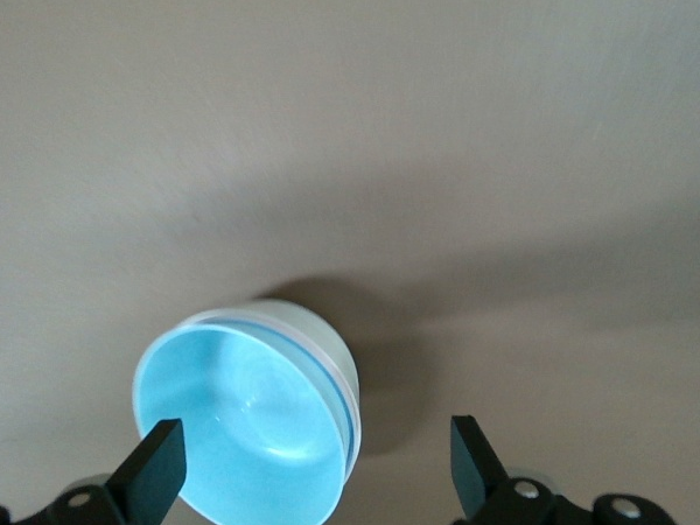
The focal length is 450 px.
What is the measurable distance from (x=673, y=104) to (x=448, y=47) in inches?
3.75

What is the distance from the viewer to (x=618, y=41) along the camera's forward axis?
0.596ft

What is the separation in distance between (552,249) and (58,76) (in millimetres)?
282

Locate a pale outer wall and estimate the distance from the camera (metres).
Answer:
[327, 350], 0.222 metres

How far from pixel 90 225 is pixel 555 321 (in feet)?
0.899

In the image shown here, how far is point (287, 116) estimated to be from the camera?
0.227 meters

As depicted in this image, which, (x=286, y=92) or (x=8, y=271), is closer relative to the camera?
(x=286, y=92)

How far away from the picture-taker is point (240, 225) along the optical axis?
252 millimetres

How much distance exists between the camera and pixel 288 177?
237 mm

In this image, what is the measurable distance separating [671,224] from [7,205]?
1.237ft

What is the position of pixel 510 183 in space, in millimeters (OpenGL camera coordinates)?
(74, 37, -209)

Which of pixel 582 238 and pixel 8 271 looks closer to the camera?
pixel 582 238

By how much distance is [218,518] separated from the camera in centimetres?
24.8

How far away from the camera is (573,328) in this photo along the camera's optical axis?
0.729 ft

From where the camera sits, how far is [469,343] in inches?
9.40

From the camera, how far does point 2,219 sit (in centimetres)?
29.5

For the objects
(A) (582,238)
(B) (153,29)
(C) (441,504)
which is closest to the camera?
(A) (582,238)

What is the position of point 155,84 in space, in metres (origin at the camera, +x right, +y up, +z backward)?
(-0.104, 0.095, -0.239)
